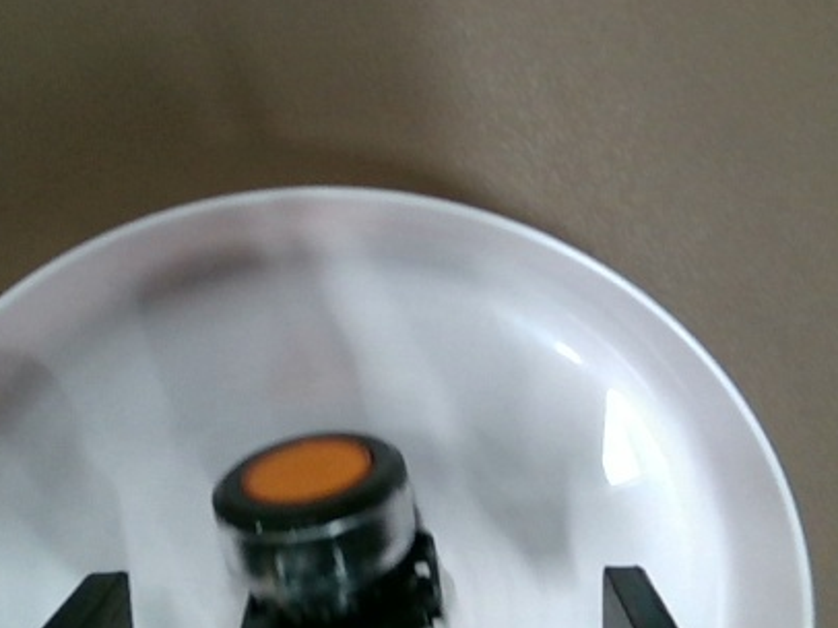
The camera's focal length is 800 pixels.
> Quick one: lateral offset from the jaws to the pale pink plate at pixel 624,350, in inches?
Right: 1.9in.
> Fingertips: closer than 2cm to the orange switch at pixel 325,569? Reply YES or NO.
NO.
